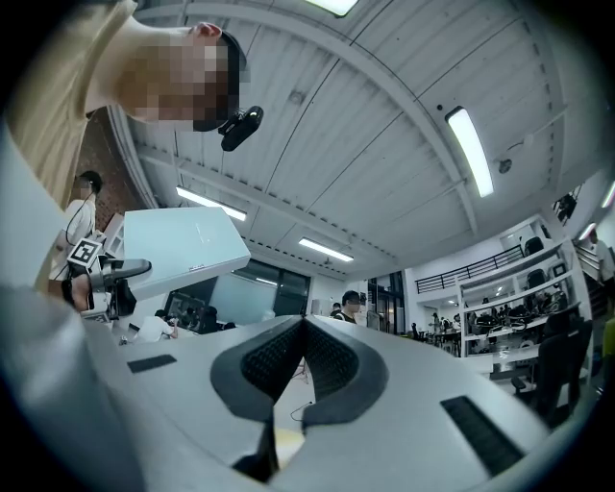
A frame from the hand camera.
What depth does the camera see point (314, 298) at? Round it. 426 cm.
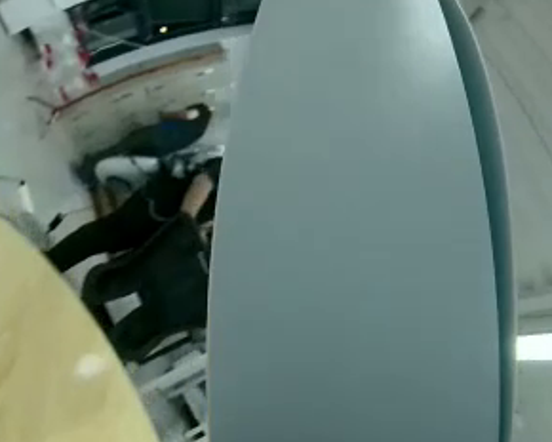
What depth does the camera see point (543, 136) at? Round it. 135 cm.
